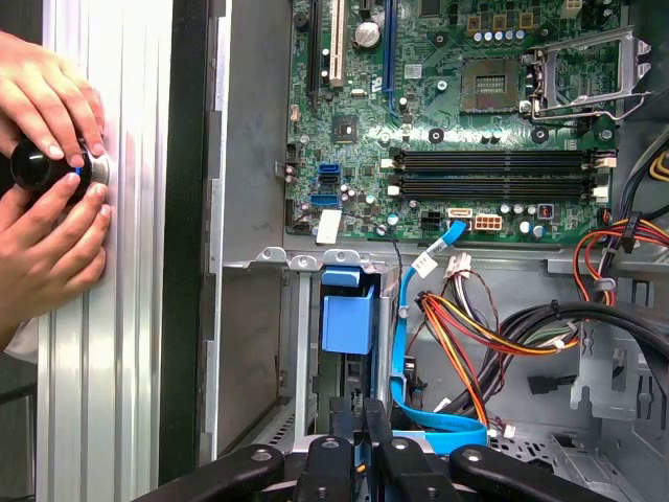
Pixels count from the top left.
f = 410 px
what is distance of the spot at column 408, row 184 to the camera
a) 15.4cm
b) 7.4cm
c) 32.2cm
Answer:
c) 32.2cm
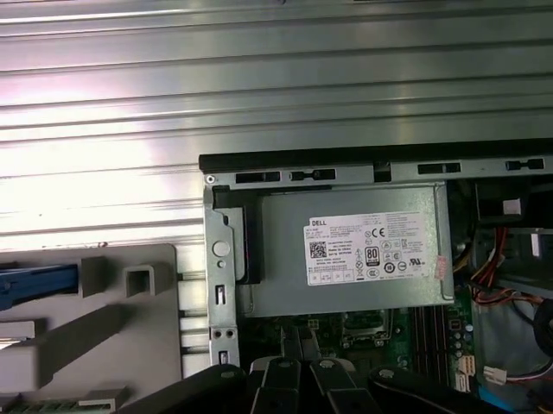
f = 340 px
what is distance of the spot at column 270, row 366 to the camera
a) 19.6cm
b) 10.9cm
Answer:
b) 10.9cm
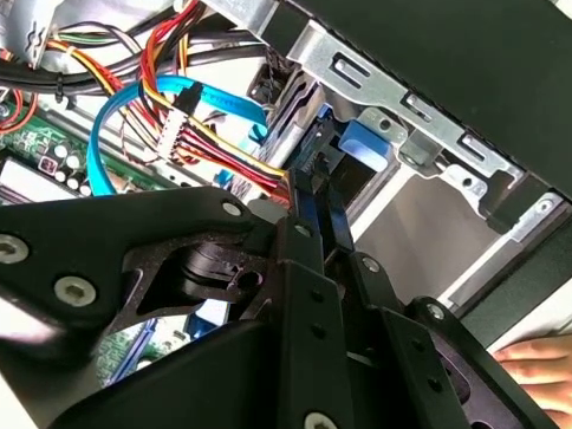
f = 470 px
what is distance of the spot at column 106, row 147 to the camera
a) 313.5cm
b) 31.8cm
c) 146.2cm
d) 68.2cm
Answer:
b) 31.8cm
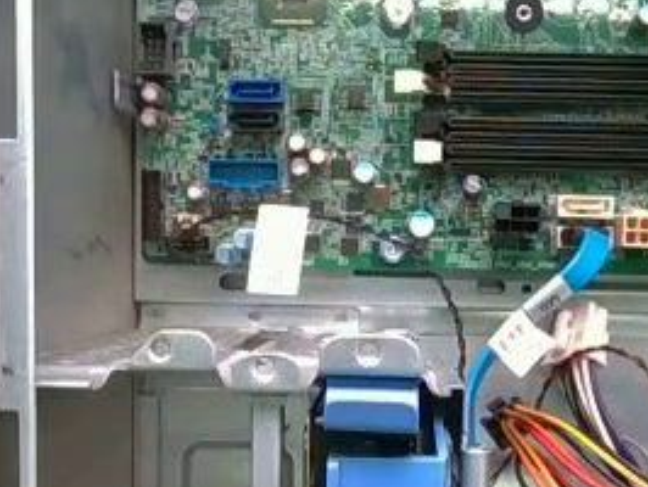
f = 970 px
what is distance of the spot at column 205, row 424 to the camera
a) 32.7cm
b) 17.6cm
c) 60.8cm
Answer:
a) 32.7cm
